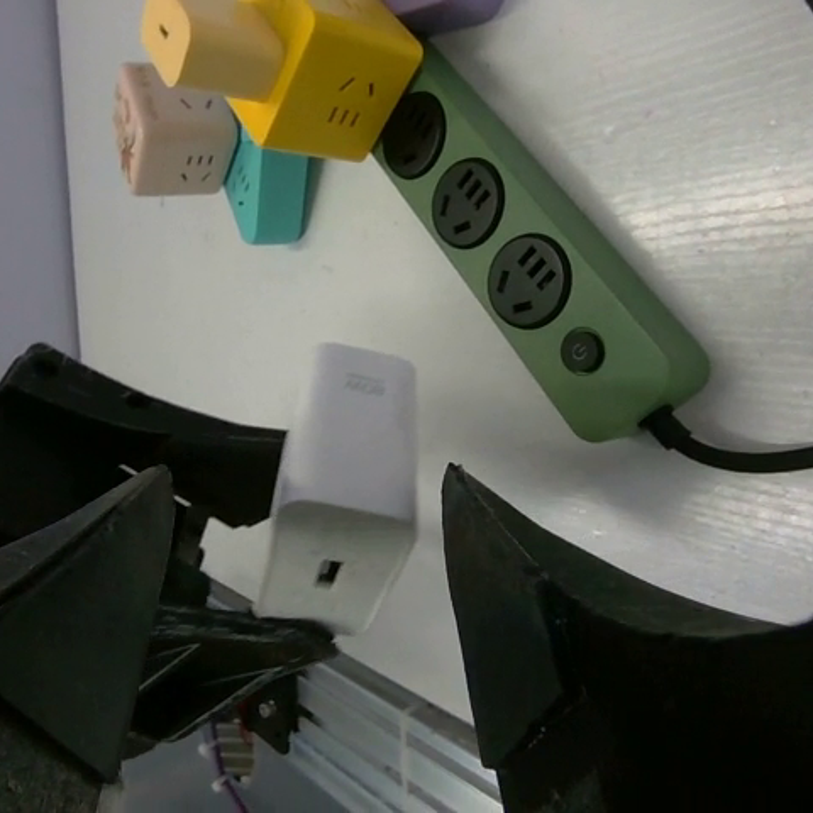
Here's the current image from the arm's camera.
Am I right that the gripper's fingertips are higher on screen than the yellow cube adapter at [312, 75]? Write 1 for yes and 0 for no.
0

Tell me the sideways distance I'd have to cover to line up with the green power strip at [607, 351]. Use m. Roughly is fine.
0.10 m right

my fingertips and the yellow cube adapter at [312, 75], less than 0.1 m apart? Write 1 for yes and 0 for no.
0

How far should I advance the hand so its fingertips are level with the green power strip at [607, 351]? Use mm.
85 mm

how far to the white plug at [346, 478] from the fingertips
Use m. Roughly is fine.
0.01 m

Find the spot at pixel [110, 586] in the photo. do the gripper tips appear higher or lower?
higher

